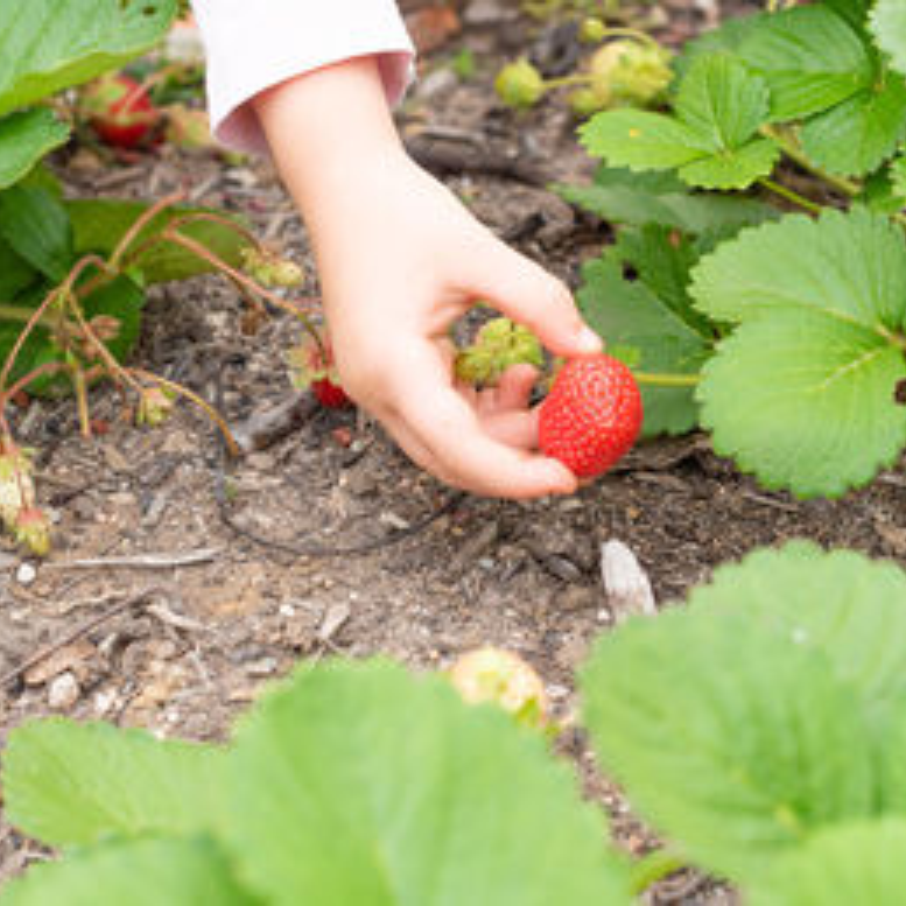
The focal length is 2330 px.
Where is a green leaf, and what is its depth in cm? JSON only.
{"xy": [883, 341], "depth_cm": 58.7}
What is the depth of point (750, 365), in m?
0.576
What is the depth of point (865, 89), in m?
0.648
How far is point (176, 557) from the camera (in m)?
0.640
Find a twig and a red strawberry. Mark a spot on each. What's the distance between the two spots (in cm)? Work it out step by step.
Twig: at (5, 680), depth ~ 60.2 cm
Red strawberry: at (592, 414), depth ~ 56.5 cm
Offset across the image ~ 16.5 cm
Depth offset = 60.2 - 56.5 = 3.7 cm
Total distance = sqrt(offset across the image**2 + depth offset**2) = sqrt(16.5**2 + 3.7**2) = 16.9 cm
